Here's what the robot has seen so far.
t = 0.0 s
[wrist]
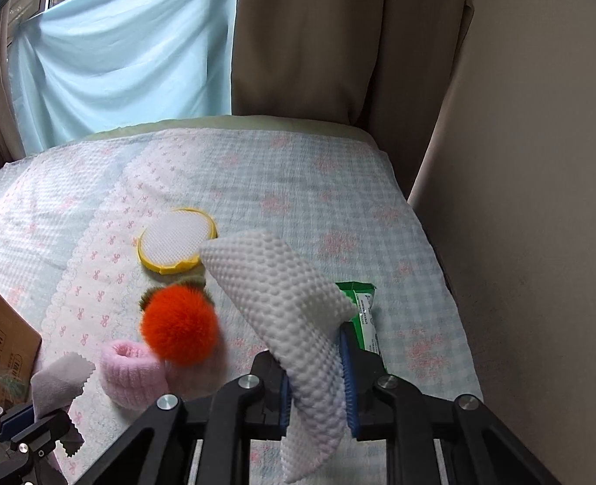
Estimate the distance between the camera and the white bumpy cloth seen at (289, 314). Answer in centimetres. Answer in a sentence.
The camera sees the white bumpy cloth seen at (289, 314) at a depth of 9.0 cm.

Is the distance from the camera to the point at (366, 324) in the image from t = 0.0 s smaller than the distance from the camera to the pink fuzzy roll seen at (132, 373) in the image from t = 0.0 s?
no

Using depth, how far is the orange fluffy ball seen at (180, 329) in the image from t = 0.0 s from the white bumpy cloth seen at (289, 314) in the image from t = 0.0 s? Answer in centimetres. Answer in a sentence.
The vector from the orange fluffy ball seen at (180, 329) in the image from t = 0.0 s to the white bumpy cloth seen at (289, 314) in the image from t = 0.0 s has a length of 14.1 cm.

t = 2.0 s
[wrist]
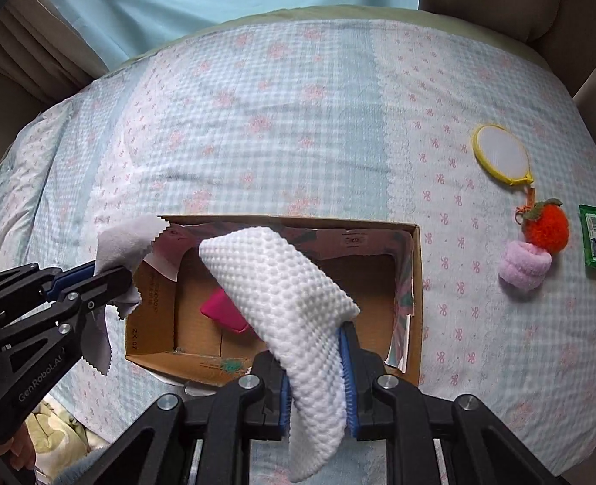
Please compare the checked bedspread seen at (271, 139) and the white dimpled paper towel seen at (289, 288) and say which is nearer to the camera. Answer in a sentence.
The checked bedspread seen at (271, 139) and the white dimpled paper towel seen at (289, 288) differ in depth, and the closer of them is the white dimpled paper towel.

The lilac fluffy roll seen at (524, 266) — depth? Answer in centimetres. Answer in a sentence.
The depth of the lilac fluffy roll seen at (524, 266) is 24.2 cm.

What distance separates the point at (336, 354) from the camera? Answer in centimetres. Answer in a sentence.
The z-distance from the camera to the point at (336, 354) is 9.5 cm.

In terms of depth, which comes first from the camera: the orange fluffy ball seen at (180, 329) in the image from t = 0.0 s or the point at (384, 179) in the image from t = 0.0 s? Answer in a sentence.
Comparing the orange fluffy ball seen at (180, 329) in the image from t = 0.0 s and the point at (384, 179) in the image from t = 0.0 s, the smaller distance from the camera belongs to the orange fluffy ball seen at (180, 329) in the image from t = 0.0 s.

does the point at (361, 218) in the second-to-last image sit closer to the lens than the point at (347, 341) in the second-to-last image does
no

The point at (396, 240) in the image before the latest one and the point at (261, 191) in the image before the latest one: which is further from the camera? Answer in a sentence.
Seen from the camera, of the point at (396, 240) in the image before the latest one and the point at (261, 191) in the image before the latest one the further one is the point at (261, 191) in the image before the latest one.

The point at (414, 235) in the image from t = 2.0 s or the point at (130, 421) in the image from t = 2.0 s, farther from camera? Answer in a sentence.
Depth comparison of the point at (414, 235) in the image from t = 2.0 s and the point at (130, 421) in the image from t = 2.0 s: the farther is the point at (130, 421) in the image from t = 2.0 s.

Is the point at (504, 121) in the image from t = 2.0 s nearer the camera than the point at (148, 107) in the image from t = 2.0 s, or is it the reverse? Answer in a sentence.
Looking at the point at (504, 121) in the image from t = 2.0 s and the point at (148, 107) in the image from t = 2.0 s, the camera sits closer to the point at (504, 121) in the image from t = 2.0 s.

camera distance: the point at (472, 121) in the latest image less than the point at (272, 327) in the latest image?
no

